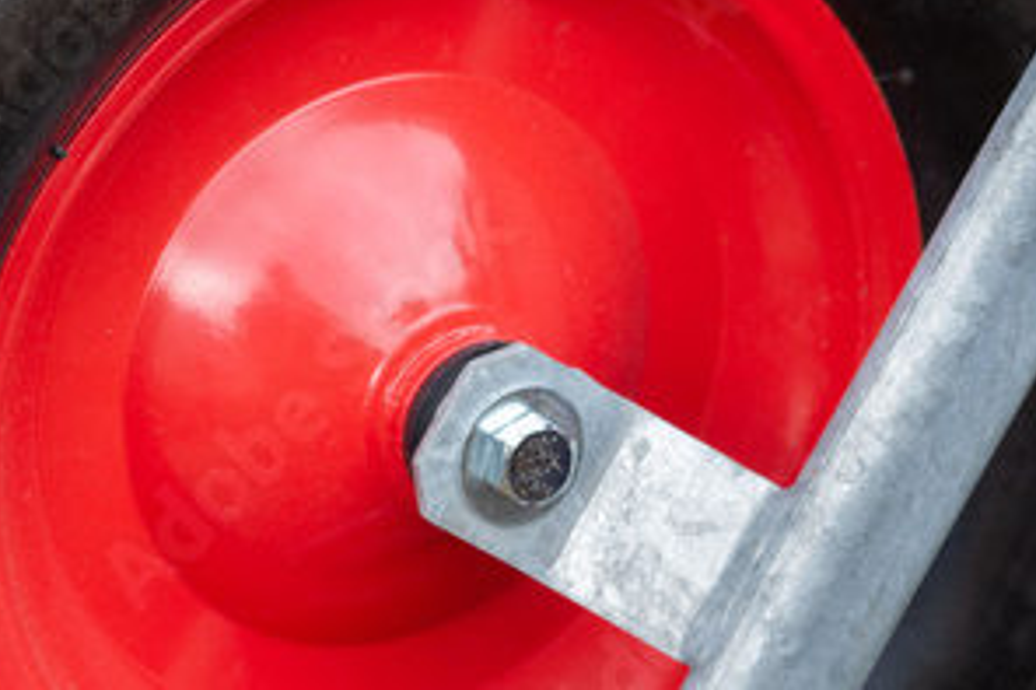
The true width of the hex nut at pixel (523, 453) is 2 cm.
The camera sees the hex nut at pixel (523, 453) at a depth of 55 cm.
